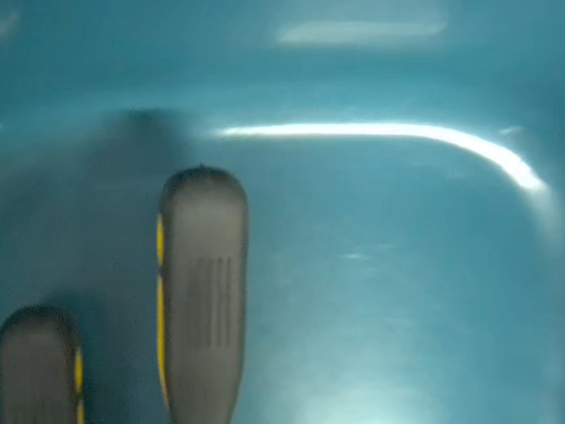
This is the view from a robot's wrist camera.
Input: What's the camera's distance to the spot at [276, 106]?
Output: Roughly 9.3 cm
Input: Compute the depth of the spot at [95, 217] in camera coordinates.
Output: Roughly 9.0 cm
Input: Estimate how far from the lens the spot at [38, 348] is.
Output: Roughly 7.6 cm
